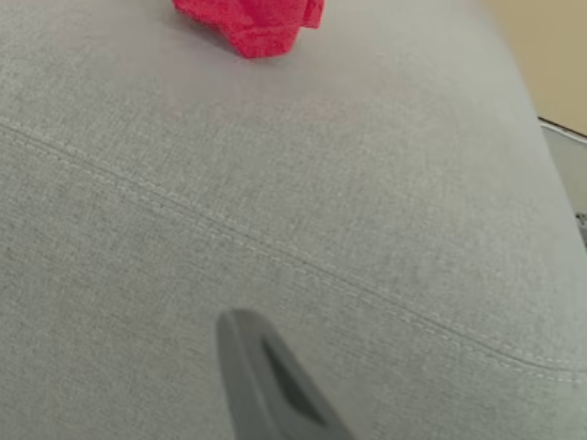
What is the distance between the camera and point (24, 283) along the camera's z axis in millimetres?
353

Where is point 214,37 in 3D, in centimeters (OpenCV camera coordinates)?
(-5.1, -12.0, 47.3)

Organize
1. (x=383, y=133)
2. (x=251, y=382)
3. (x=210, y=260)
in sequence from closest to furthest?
(x=251, y=382)
(x=210, y=260)
(x=383, y=133)

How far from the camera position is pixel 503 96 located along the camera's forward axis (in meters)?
0.629

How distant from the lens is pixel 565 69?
1.798 metres

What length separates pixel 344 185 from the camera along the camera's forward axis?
39.3cm

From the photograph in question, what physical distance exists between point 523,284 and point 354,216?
90 millimetres

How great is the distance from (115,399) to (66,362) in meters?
0.033

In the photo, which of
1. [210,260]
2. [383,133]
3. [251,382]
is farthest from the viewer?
[383,133]

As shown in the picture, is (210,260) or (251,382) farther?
(210,260)

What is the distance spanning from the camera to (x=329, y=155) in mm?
406

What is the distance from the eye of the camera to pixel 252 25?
44.2 cm

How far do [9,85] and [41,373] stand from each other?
159 millimetres

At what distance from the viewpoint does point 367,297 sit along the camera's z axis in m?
0.364

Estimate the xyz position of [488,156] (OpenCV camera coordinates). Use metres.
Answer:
(0.114, -0.039, 0.484)

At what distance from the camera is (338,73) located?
49.4 centimetres

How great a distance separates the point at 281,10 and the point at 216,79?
55 mm

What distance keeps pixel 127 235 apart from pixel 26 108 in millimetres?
88

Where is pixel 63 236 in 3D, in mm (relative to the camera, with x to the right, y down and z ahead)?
(-115, 8, 350)

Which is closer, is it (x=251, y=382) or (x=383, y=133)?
(x=251, y=382)

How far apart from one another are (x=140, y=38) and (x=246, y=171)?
12.4 cm

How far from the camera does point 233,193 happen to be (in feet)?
1.202
